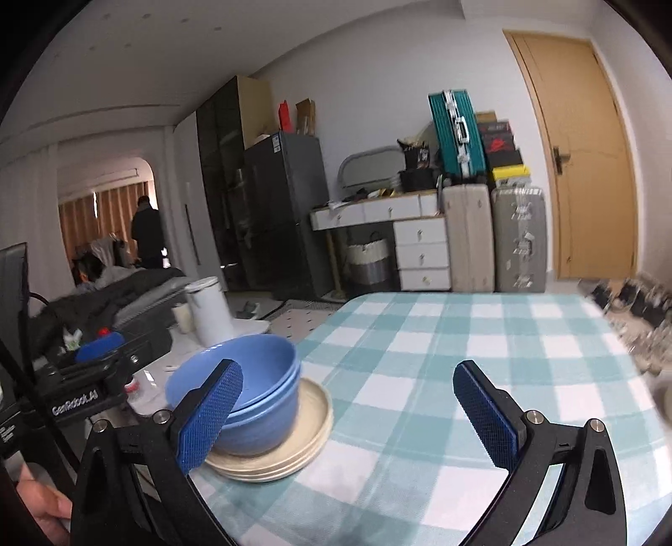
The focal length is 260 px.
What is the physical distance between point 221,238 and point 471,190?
246.1 cm

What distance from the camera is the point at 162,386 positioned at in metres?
0.587

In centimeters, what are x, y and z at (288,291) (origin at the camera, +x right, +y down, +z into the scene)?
(-53.2, 0.3, 228.0)

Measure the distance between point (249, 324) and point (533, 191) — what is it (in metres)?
1.633

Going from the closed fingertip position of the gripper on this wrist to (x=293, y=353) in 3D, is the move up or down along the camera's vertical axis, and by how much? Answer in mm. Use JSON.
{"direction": "down", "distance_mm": 35}

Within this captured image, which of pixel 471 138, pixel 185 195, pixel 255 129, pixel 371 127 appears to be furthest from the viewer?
pixel 185 195

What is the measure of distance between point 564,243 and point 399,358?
1.988 meters

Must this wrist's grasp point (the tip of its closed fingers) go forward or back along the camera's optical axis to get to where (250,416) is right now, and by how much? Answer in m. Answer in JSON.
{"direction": "forward", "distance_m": 0.073}

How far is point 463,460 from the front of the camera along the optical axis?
0.221 meters

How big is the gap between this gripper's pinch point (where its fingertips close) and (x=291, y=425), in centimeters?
18.4

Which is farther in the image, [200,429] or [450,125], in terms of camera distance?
[450,125]

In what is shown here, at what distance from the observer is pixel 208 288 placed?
76.5 centimetres

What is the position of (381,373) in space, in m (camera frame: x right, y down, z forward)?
(0.056, 0.137, 0.416)

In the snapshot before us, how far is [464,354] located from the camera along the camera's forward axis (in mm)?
411

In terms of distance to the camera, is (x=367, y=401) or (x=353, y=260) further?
(x=353, y=260)

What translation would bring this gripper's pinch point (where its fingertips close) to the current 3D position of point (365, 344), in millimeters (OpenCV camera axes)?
(35, 71, 383)

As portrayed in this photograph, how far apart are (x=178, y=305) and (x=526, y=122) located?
2.502 m

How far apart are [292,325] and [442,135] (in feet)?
5.327

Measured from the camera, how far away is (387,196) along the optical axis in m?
1.623

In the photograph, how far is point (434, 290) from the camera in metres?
1.711

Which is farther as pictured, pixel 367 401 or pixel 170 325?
pixel 170 325

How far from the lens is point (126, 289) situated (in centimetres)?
124.8

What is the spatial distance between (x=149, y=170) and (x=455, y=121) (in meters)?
4.279

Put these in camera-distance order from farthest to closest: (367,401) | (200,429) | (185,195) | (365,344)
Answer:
(185,195)
(365,344)
(367,401)
(200,429)

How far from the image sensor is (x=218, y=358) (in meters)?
0.320

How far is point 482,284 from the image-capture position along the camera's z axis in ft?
4.888

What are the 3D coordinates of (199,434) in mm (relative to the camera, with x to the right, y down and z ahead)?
(-51, 49, 68)
